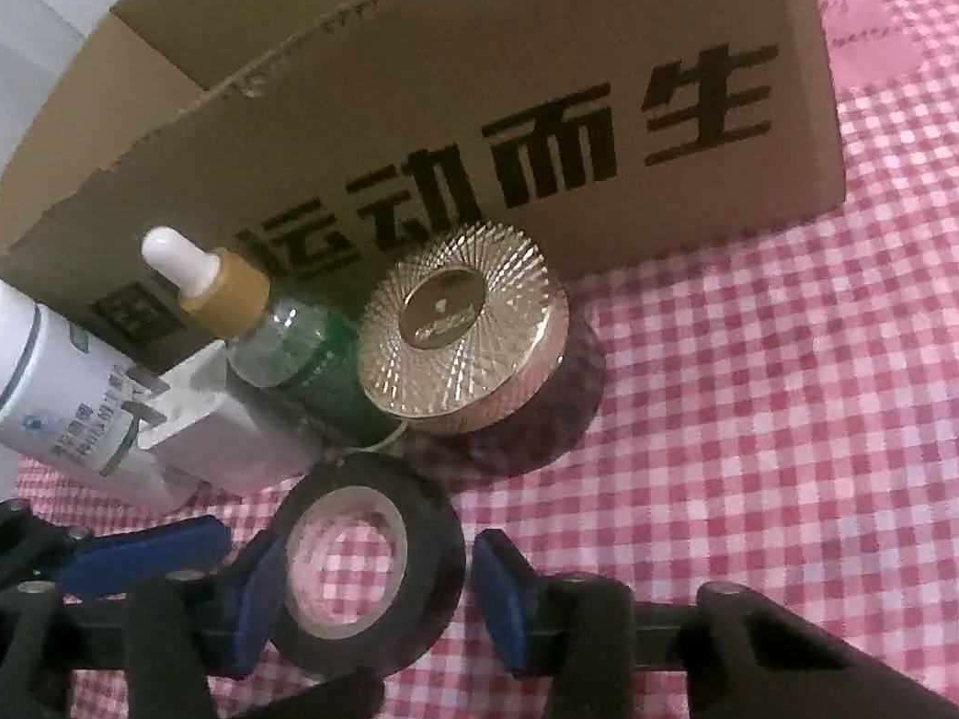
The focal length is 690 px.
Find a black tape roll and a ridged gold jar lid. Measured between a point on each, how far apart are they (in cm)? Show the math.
Black tape roll: at (404, 623), depth: about 16.1 cm
Ridged gold jar lid: at (465, 325), depth: about 16.0 cm
Gap in the image plane: about 7.3 cm
Depth gap = 16.1 - 16.0 = 0.1 cm
Straight-line distance = sqrt(gap in the image plane^2 + depth gap^2) = sqrt(7.3^2 + 0.1^2) = 7.3 cm
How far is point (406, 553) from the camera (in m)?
0.169
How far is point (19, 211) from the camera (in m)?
0.275
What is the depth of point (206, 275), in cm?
16.6
